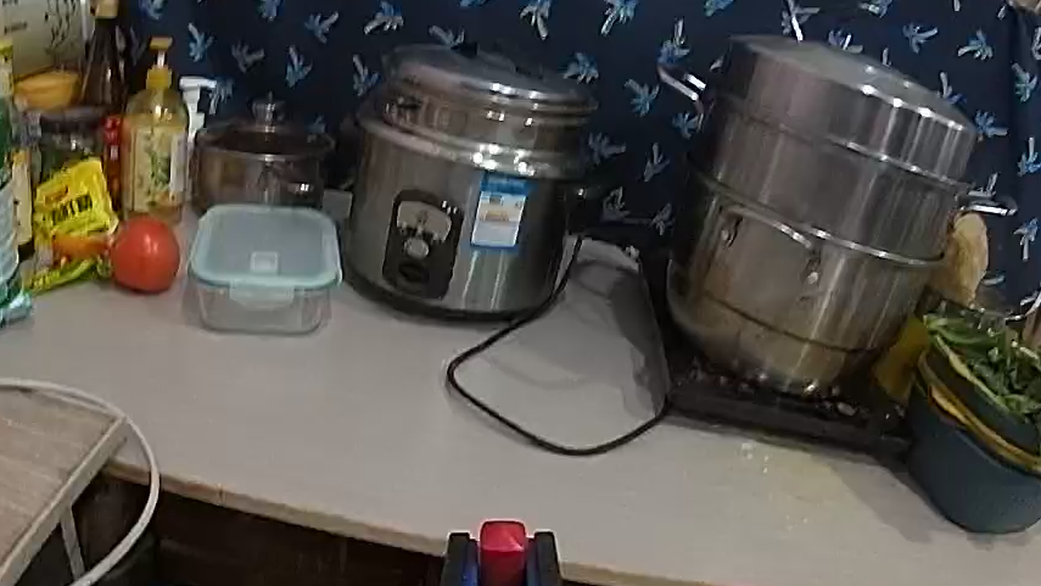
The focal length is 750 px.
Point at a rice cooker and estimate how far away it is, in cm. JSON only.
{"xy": [475, 148], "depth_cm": 70.0}
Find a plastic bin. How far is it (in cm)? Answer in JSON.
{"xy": [266, 268], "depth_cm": 67.9}
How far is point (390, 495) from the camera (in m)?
0.55
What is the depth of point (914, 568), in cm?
58.2
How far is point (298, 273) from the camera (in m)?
0.68
